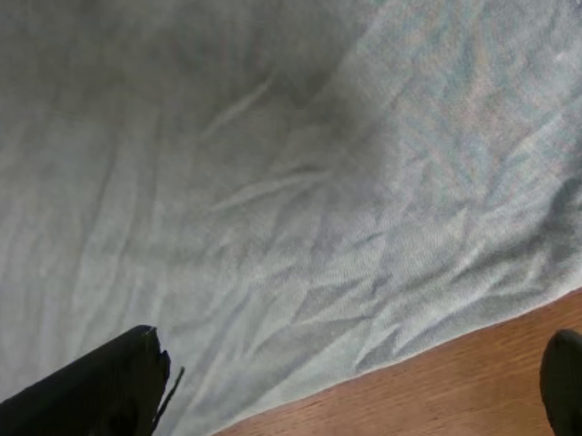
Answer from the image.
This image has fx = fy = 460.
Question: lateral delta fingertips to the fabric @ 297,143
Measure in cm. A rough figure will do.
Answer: left by 2 cm

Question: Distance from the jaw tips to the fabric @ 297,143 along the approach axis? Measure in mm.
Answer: ~72 mm

